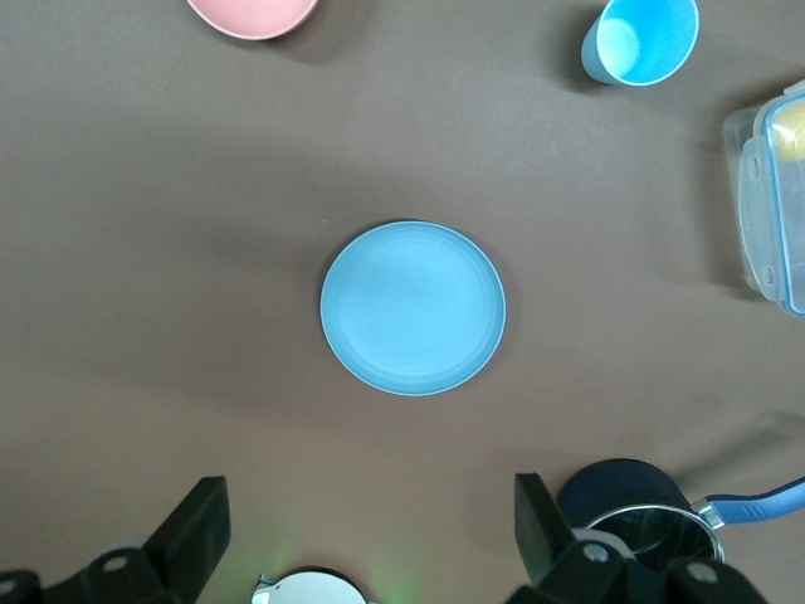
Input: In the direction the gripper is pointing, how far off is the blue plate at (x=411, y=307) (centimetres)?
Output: 38.1 centimetres.
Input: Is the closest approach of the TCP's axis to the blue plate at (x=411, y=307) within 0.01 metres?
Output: No.
